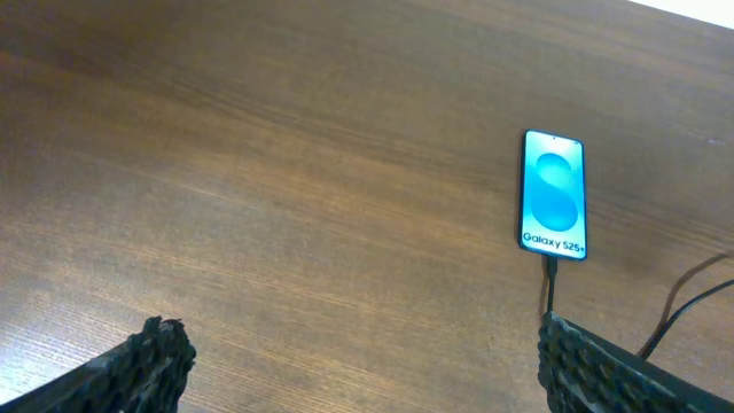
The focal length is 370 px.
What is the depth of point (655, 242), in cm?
42.7
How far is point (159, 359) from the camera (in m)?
0.084
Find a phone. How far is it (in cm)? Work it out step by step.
Pixel: (552, 223)
Edge pixels: (519, 193), (585, 196)
Span in pixels = √((585 − 519)² + (196 − 193)²) = 66 px
True span ≈ 7.9 cm
Distance = focal length × true span ÷ span in pixels = 370 × 7.9 ÷ 66 = 44.3 cm
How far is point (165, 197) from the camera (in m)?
0.385
